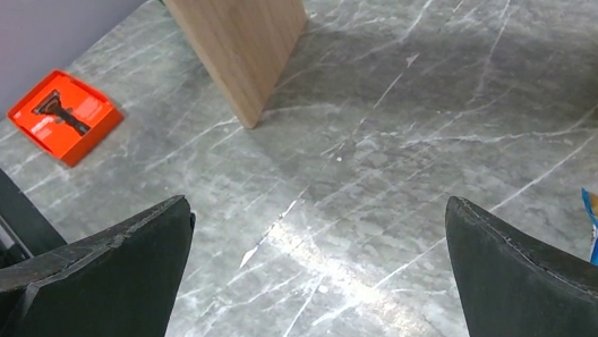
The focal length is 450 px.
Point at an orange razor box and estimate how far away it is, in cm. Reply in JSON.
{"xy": [66, 117], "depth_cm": 62.5}
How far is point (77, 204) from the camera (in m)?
0.55
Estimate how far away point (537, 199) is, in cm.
41.1
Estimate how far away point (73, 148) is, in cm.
57.4
